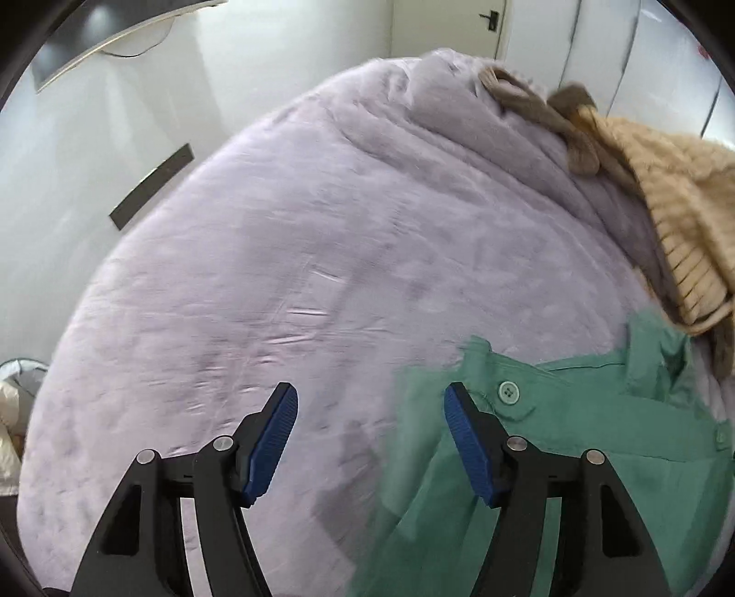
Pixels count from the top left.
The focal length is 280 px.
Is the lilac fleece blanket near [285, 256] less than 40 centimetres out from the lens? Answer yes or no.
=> yes
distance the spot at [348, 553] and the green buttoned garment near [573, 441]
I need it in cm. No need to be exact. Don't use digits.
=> sixteen centimetres
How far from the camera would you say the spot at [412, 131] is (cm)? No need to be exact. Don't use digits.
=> thirty-one centimetres
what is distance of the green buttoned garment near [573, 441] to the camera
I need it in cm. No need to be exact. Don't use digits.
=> fourteen centimetres
